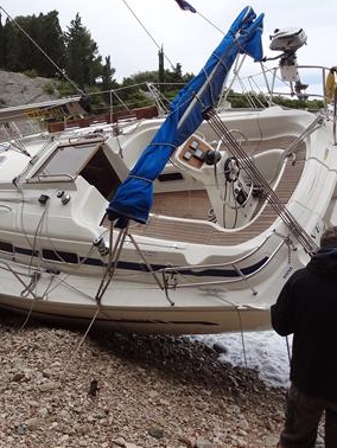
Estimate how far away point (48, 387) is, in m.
3.830
